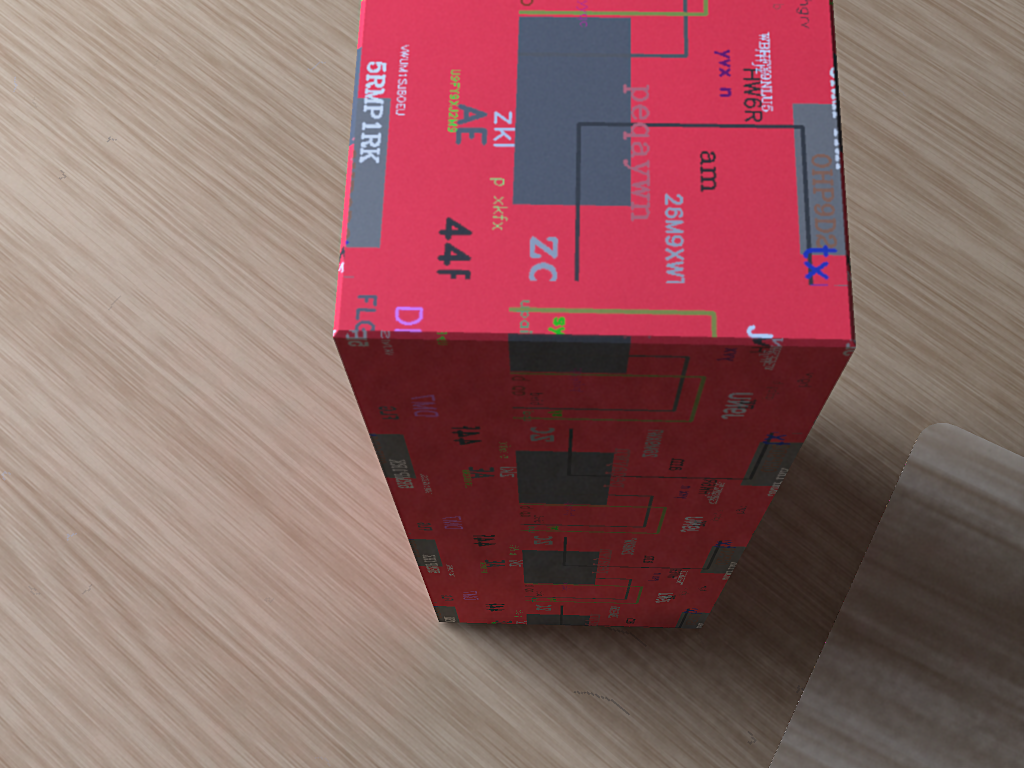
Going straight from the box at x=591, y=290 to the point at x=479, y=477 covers 6.6 cm.
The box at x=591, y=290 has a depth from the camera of 18.4 cm.
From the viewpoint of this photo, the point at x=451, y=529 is 27.5 cm away.
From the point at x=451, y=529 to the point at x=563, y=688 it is 10.2 cm.
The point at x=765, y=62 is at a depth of 19.7 cm.
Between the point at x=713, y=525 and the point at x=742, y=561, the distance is 10.9 cm.
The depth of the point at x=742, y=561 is 37.0 cm.
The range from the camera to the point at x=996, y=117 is 41.9 cm.
